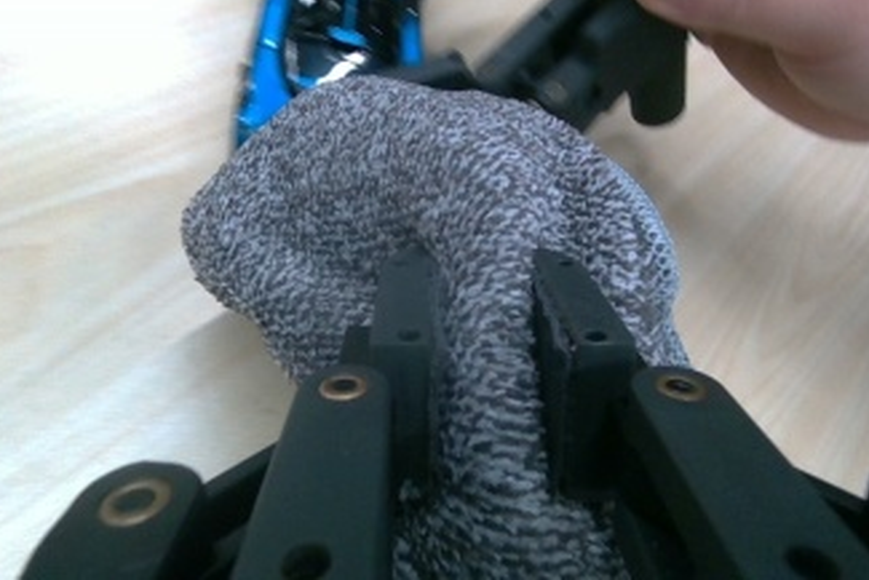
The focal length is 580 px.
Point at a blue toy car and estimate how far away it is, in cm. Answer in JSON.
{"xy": [338, 25], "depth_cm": 20.7}
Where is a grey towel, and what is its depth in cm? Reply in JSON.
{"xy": [389, 164], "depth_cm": 10.1}
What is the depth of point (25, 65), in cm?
19.9
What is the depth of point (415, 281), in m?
0.085
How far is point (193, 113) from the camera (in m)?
0.211
